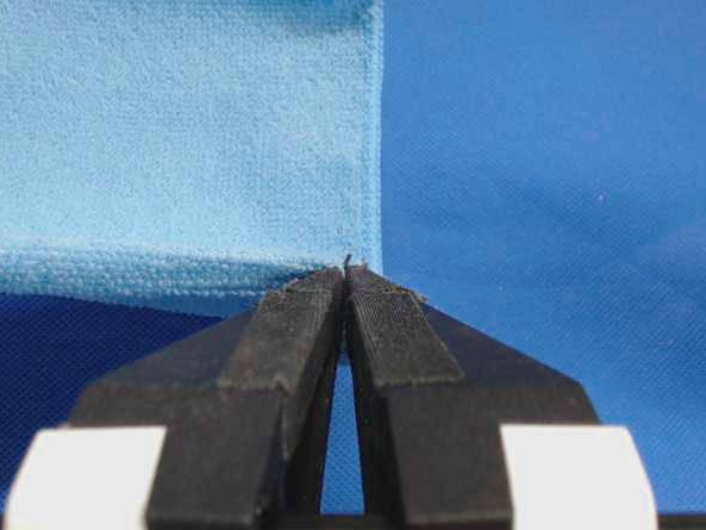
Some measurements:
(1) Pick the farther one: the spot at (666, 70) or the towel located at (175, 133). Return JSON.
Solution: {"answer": "spot at (666, 70)"}
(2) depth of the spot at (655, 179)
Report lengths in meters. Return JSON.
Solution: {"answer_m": 0.217}
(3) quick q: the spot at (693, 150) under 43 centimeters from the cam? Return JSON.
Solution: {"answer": true}
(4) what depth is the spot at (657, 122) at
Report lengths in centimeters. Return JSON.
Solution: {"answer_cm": 22.1}
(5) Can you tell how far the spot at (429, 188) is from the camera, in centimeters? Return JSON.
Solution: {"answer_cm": 20.5}
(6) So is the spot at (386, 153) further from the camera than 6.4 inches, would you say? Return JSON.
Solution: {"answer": true}
